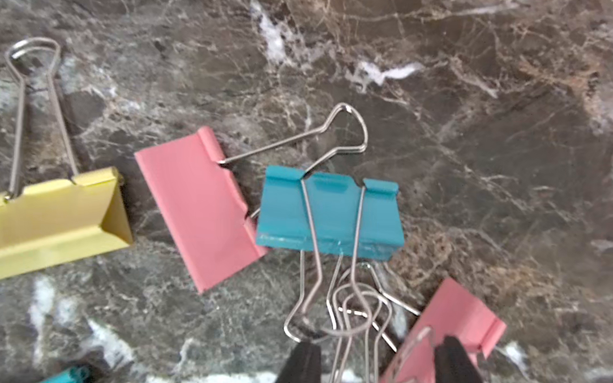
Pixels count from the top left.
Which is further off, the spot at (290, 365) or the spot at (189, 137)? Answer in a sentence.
The more distant is the spot at (189, 137).
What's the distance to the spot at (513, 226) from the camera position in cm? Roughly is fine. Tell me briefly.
Looks like 15 cm.
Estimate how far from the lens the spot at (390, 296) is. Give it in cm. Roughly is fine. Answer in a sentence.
It's 15 cm away.
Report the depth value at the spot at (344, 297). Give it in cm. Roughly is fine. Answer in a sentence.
It's about 15 cm away.
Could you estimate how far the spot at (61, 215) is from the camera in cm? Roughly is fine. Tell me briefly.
Close to 15 cm.
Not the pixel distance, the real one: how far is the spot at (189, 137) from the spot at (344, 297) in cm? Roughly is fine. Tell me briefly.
Roughly 8 cm in a straight line.
